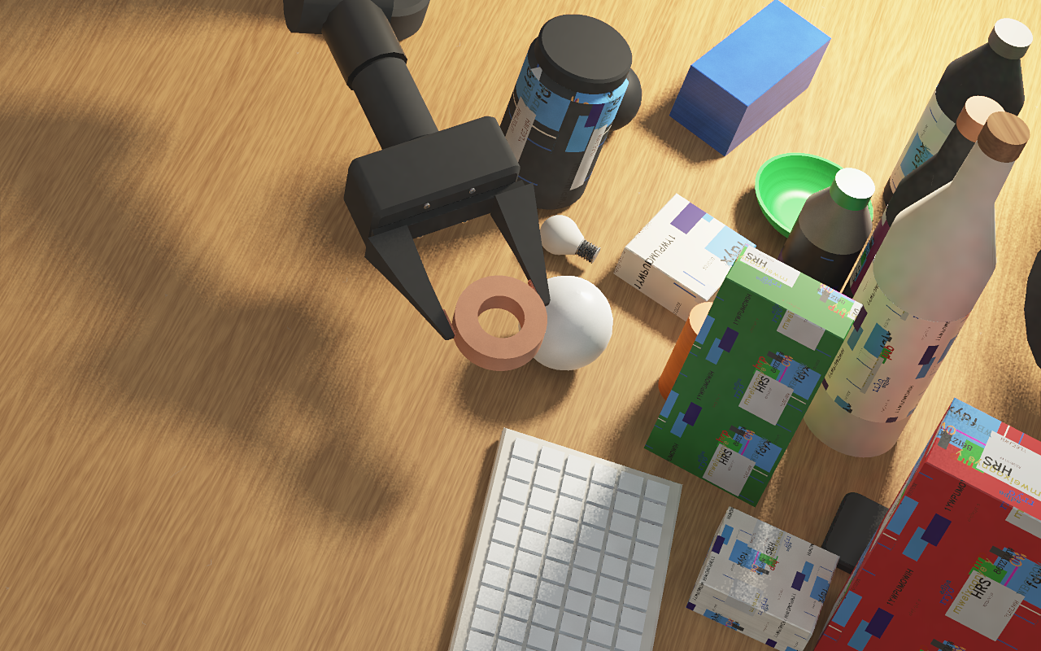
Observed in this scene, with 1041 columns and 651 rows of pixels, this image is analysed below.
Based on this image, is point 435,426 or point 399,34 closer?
point 435,426

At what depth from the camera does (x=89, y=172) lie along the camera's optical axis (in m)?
2.115

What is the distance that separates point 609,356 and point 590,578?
217 mm

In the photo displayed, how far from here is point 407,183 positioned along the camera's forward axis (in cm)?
201.7

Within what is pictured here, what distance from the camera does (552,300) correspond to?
2068 millimetres

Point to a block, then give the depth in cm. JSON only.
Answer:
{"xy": [749, 76], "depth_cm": 228.7}

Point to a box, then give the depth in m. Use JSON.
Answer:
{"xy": [680, 257], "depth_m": 2.175}

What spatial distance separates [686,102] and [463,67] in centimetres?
17.4

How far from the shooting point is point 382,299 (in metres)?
2.110

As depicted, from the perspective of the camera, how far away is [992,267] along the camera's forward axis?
2.016 metres

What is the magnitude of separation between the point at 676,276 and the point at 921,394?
19.9 cm

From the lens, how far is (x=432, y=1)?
2.332m

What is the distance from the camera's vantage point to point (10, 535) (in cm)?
189.1

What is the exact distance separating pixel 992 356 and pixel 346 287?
0.498m

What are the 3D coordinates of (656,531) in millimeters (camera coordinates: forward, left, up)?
(2014, -92, -139)

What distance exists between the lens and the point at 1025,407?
87.12 inches

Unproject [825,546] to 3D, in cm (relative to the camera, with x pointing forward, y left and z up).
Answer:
(205.8, -21.0, -15.3)

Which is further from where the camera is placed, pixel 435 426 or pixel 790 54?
pixel 790 54

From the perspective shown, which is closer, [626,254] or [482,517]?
[482,517]
